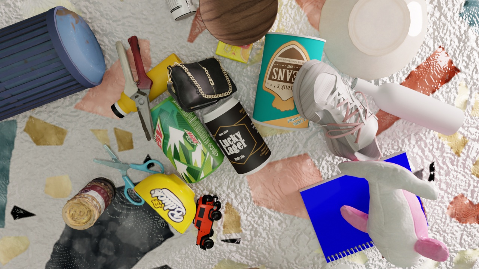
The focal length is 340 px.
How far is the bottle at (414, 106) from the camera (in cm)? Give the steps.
Edges: (351, 83), (462, 125)
Physical size ≈ 20.8 cm
Size in pixels = sqrt((462 - 351)^2 + (125 - 83)^2) = 119 px
Distance from the camera = focal length * physical size / size in pixels = 340 * 20.8 / 119 = 59.4 cm
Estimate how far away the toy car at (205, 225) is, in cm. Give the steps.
Edges: (214, 195), (204, 249)
Physical size ≈ 10.5 cm
Size in pixels = sqrt((214 - 204)^2 + (249 - 195)^2) = 55 px
Distance from the camera = focal length * physical size / size in pixels = 340 * 10.5 / 55 = 64.9 cm
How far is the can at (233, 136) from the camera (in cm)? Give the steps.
Edges: (217, 107), (258, 170)
Physical size ≈ 13.2 cm
Size in pixels = sqrt((258 - 217)^2 + (170 - 107)^2) = 75 px
Distance from the camera = focal length * physical size / size in pixels = 340 * 13.2 / 75 = 59.8 cm
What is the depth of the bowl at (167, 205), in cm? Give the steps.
Edges: (145, 178), (192, 222)
Physical size ≈ 11.5 cm
Size in pixels = sqrt((192 - 145)^2 + (222 - 178)^2) = 64 px
Distance from the camera = focal length * physical size / size in pixels = 340 * 11.5 / 64 = 61.1 cm
